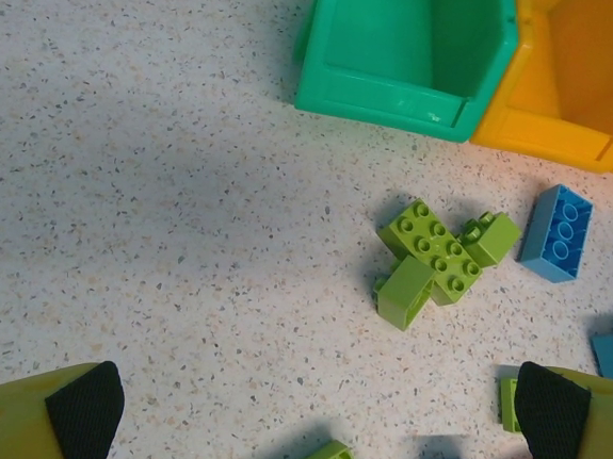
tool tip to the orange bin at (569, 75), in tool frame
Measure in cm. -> In gripper coordinates, the offset from the fingertips to the orange bin at (569, 75) is 21.0 centimeters to the right, 3.5 centimeters up and 30.6 centimeters forward.
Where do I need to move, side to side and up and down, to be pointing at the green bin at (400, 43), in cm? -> Lining the jaws up with the green bin at (400, 43) requires a translation of 6.0 centimeters to the right and 5.9 centimeters up.
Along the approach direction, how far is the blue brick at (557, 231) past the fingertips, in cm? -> The remaining forward travel before the fingers are even with the blue brick at (557, 231) is 19.2 centimeters.
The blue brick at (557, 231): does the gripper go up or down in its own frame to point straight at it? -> In the gripper's own frame, the vertical direction toward the blue brick at (557, 231) is down.
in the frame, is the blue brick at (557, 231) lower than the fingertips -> No.
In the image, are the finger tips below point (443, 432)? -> No.
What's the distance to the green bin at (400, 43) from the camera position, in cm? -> The z-distance from the camera to the green bin at (400, 43) is 31.8 centimeters.
